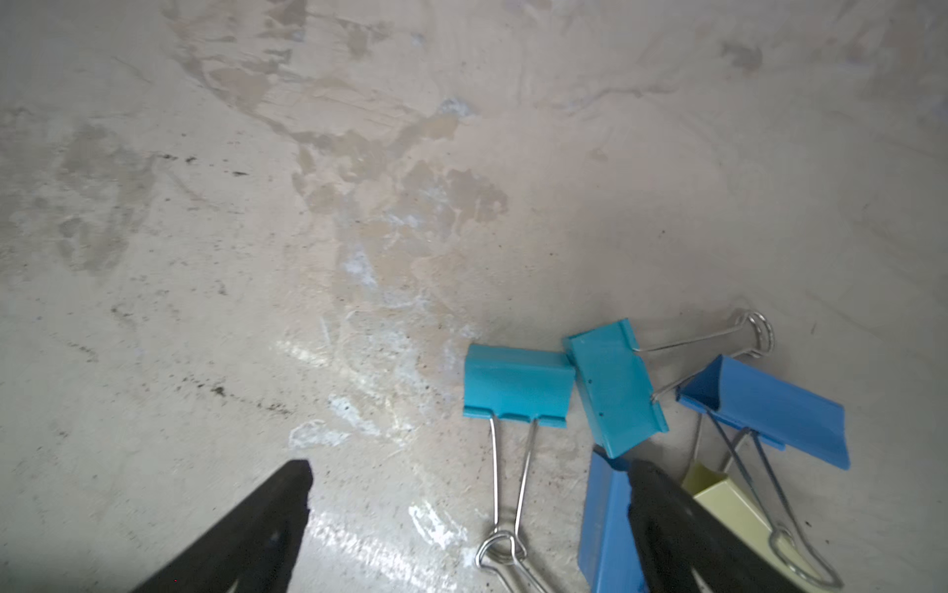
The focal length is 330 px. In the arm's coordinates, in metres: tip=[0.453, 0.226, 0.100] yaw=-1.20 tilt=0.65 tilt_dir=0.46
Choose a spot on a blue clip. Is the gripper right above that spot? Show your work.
Blue clip: at (518, 384)
Where the gripper would land: (480, 430)
Gap right in the picture ≈ 0.019 m
Gap up in the picture ≈ 0.023 m
Picture right, in the arm's axes = (cos(yaw), sin(yaw)) = (cos(-1.20), sin(-1.20)) = (0.362, -0.932)
Picture up, in the arm's axes = (-sin(yaw), cos(yaw)) = (0.932, 0.362)
Move = gap right × picture right + gap up × picture up = 0.019 × (0.362, -0.932) + 0.023 × (0.932, 0.362) = (0.028, -0.009) m
Target = tip + move = (0.453, 0.226) + (0.028, -0.009) = (0.481, 0.217) m
Length of the move = √(0.028² + (-0.009)²) = 0.029 m
Lined up (within 0.02 m)? 0.029 ≥ 0.02, so no
